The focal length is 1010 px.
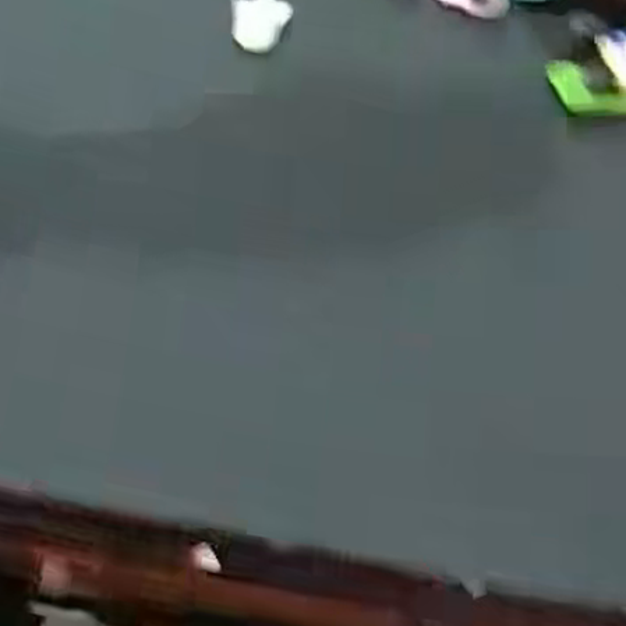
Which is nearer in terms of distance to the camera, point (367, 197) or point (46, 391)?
point (367, 197)

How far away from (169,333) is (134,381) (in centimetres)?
3.3

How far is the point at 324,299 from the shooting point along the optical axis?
1.513 ft

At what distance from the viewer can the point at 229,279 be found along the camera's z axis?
1.567ft

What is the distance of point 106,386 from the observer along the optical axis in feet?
1.685

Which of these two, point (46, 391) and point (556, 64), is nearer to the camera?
point (556, 64)

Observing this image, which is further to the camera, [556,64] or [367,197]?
[367,197]

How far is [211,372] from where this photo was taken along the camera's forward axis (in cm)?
50.0

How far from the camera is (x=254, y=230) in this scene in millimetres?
458

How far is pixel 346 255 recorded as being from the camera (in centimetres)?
44.7

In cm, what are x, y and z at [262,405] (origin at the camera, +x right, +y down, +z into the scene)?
(-2.5, 4.4, 49.8)

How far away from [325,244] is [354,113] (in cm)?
6.5

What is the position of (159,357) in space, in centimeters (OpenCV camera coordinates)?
(-7.7, 2.2, 50.9)

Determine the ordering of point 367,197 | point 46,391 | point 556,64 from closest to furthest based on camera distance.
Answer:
1. point 556,64
2. point 367,197
3. point 46,391

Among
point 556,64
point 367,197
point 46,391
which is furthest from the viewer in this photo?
point 46,391

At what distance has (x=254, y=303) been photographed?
48.1cm

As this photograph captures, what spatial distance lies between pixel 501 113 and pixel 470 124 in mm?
13

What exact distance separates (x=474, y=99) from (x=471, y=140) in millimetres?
16

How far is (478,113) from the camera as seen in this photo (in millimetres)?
385

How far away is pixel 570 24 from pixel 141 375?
0.884ft

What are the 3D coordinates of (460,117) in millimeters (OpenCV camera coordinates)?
(57, -76, 389)

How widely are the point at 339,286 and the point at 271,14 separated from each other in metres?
0.125

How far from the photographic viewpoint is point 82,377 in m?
0.511
